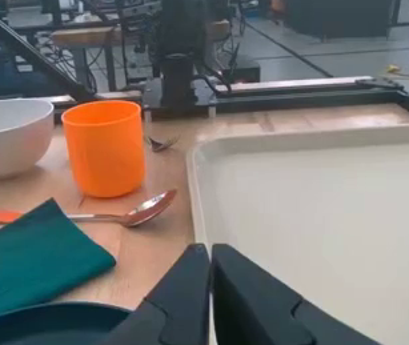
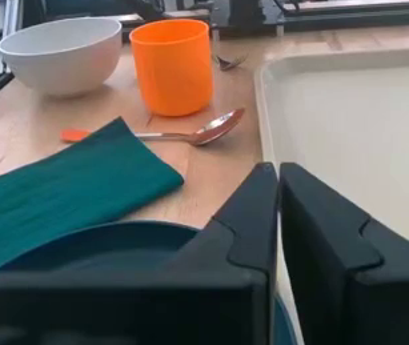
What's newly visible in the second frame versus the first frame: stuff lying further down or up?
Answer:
Down.
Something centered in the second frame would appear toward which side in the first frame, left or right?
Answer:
Left.
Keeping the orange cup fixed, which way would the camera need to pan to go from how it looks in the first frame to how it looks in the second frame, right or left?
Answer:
Left.
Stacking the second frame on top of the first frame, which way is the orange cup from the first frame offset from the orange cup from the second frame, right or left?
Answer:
Left.
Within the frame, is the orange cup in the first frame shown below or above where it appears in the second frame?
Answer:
Below.
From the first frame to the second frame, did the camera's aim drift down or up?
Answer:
Down.
